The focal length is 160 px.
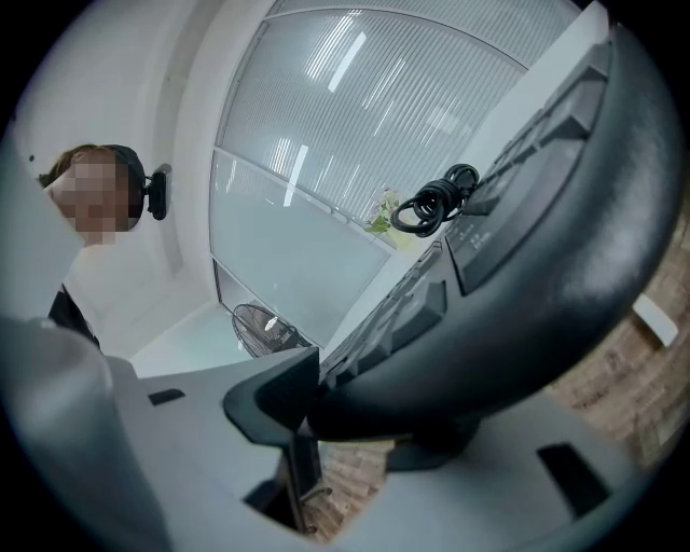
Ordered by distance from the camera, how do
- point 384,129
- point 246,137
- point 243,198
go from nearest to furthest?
point 384,129, point 246,137, point 243,198

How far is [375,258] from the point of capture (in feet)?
2.608

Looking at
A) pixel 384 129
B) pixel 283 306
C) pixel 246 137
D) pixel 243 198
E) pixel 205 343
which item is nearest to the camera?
pixel 384 129

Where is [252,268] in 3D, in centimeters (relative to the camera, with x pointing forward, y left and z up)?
(121.6, 79.6, 3.6)

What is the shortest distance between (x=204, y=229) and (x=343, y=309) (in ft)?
4.996

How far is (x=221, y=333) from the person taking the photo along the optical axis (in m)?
1.644

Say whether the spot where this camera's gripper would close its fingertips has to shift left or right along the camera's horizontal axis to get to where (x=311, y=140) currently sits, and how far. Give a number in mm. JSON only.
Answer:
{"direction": "left", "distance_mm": 182}

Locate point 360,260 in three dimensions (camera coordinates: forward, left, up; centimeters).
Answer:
(83.3, -5.1, 6.7)

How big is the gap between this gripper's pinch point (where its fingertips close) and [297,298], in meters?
1.119

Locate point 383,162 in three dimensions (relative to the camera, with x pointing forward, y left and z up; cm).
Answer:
(59.1, -13.3, 45.6)

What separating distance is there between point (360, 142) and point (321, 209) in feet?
1.179

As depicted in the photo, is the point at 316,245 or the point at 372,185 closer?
the point at 372,185

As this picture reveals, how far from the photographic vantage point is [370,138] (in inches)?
22.05

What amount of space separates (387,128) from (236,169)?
3.222 ft

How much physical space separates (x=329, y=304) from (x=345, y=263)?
33.6 cm

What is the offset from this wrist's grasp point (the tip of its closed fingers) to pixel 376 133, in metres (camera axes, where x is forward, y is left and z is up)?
(0.435, -0.112, 0.623)

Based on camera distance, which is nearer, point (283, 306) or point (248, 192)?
point (248, 192)

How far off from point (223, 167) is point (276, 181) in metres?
0.571

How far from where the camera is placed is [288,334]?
3.215 ft

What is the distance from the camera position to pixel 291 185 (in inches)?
30.93

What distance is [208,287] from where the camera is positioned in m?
1.743

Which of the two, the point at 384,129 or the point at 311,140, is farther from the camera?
the point at 311,140

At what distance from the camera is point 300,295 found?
1.127 metres

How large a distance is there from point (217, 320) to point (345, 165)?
2.265 meters

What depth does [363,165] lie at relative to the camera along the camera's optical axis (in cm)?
62.3

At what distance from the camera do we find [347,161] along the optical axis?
25.10 inches

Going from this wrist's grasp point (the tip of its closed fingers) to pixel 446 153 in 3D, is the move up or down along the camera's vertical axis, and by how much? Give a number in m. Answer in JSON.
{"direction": "up", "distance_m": 0.508}
